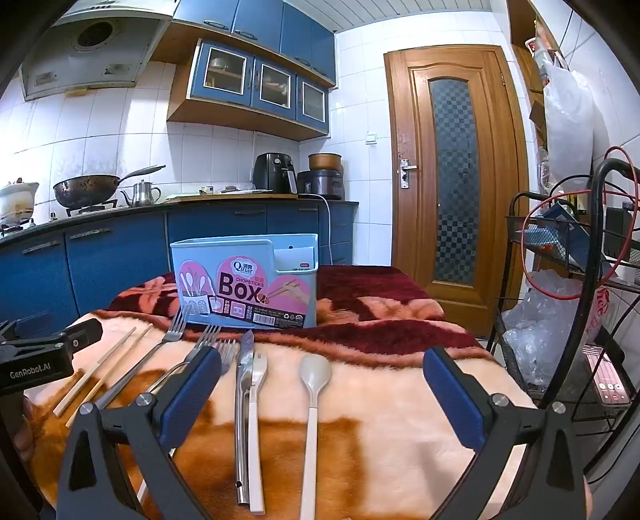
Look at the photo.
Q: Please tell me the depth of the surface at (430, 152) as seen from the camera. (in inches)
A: 47in.
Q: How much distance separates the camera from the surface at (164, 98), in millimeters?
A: 888mm.
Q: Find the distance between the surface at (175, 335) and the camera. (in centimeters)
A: 25cm.
